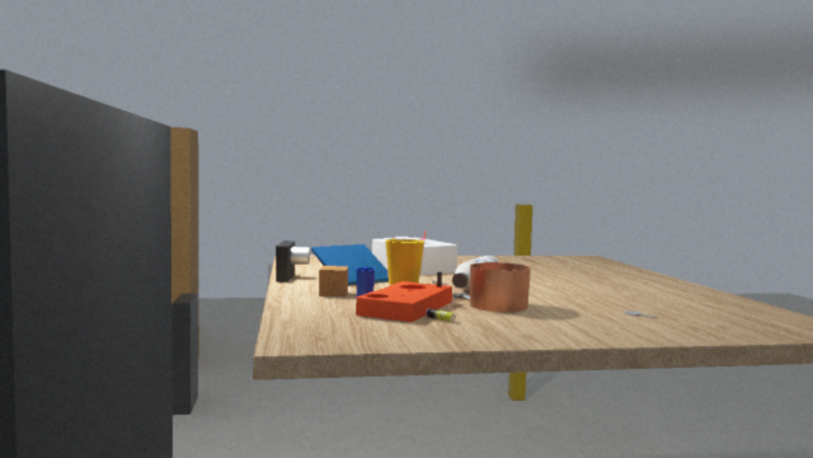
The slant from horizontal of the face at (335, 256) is 27°.
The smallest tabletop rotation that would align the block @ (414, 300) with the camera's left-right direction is 67°.
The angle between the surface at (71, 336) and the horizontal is 90°.
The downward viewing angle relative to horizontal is 5°.
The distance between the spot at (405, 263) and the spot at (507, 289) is 216 mm.
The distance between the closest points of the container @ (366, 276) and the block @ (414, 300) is 26 mm.
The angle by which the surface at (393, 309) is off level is 90°.
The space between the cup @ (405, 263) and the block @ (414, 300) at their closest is 14 mm.
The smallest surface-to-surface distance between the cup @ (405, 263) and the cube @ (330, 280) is 75 mm.
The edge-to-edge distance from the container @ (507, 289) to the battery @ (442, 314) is 103 mm.
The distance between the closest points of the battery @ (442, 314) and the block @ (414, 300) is 6 mm.
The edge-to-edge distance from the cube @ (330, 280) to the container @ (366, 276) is 35 mm.
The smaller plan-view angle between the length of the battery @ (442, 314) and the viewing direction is 49°.
